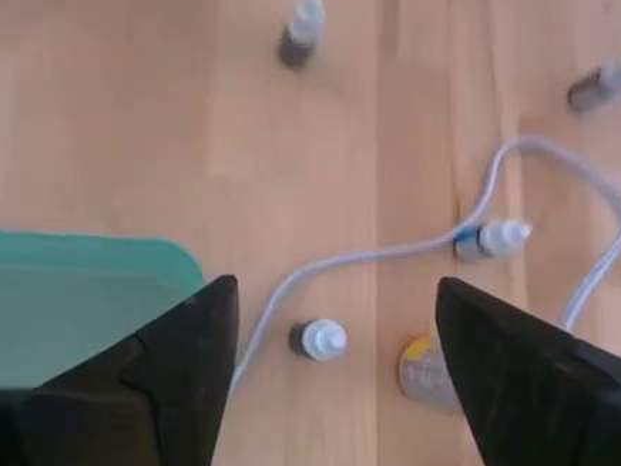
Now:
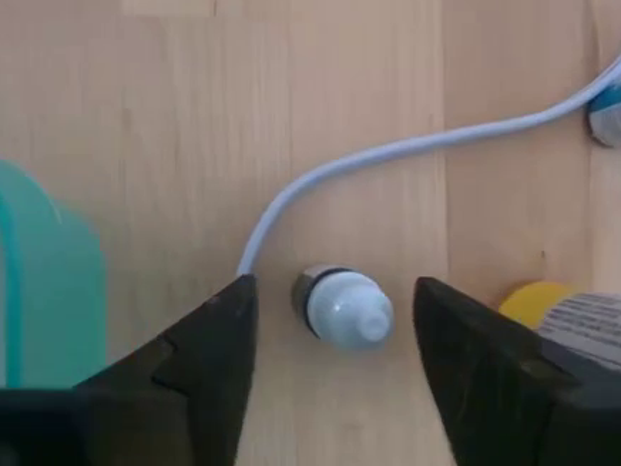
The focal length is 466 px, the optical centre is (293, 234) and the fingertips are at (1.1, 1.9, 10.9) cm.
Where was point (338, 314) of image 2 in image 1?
[318, 339]
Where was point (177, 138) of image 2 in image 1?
[230, 245]
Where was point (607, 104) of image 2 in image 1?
[462, 240]
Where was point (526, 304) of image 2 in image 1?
[415, 350]
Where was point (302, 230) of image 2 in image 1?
[296, 300]
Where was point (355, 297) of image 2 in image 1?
[329, 330]
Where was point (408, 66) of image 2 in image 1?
[357, 213]
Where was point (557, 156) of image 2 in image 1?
[438, 266]
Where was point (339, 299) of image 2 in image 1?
[320, 331]
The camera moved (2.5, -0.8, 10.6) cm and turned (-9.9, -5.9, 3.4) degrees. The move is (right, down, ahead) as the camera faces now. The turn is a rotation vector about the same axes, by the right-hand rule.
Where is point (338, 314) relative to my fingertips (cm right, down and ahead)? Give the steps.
Match in image 1: (318, 339)
Lens distortion: small
Without the rotation = (318, 339) rotated by (9.9, 5.9, -3.4) degrees = (369, 254)
Parallax in y = 254 - 314 = -60 px
Pixels from centre = 254 - 234 = 20 px
Depth = (focal length * move down - pixels from centre * move ahead) / parallax = (466 * (-0.8) - 20 * 10.6) / (-60) = (-372.8 - 212) / (-60) = -584.8 / (-60) = 9.7 cm
Right of the camera = (x - centre x) * depth / focal length = (338 - 293) * 9.7 / 466 = 0.9 cm
Down from the camera = (y - centre y) * depth / focal length = (314 - 234) * 9.7 / 466 = 1.7 cm
Offset = (right, down, depth) - fingertips = (0.9, 1.7, 9.7) - (1.1, 1.9, 10.9) = (-0.2, -0.2, -1.2) cm
Between the fingers? yes
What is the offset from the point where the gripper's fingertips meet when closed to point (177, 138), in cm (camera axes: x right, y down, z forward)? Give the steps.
Match in image 1: (230, 245)
Lens distortion: small
Without the rotation = (230, 245) rotated by (9.9, 5.9, -3.4) degrees = (276, 167)
Parallax in x = 276 - 177 = 99 px
Pixels from centre = 276 - 293 = -17 px
Depth = (focal length * move right - pixels from centre * move ahead) / parallax = (466 * 2.5 - (-17) * 10.6) / 99 = (1165 - (-180.2)) / 99 = 1345.2 / 99 = 13.6 cm
Right of the camera = (x - centre x) * depth / focal length = (177 - 293) * 13.6 / 466 = -3.4 cm
Down from the camera = (y - centre y) * depth / focal length = (138 - 234) * 13.6 / 466 = -2.8 cm
Offset = (right, down, depth) - fingertips = (-3.4, -2.8, 13.6) - (1.1, 1.9, 10.9) = (-4.5, -4.7, 2.7) cm
Between the fingers? no
